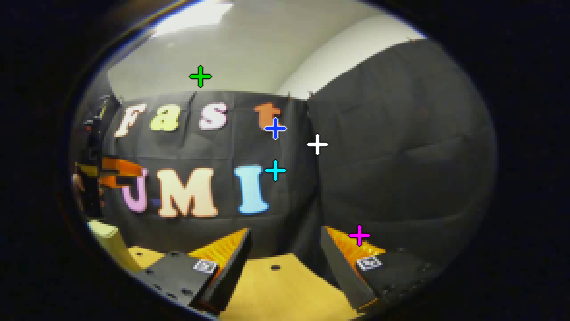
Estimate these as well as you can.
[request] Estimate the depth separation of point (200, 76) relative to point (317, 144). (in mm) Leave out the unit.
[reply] 604
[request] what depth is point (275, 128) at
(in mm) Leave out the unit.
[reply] 1104
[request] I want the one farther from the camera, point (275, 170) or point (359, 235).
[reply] point (275, 170)
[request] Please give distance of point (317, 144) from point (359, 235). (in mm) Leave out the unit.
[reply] 835
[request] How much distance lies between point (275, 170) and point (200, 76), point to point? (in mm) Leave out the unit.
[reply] 2488
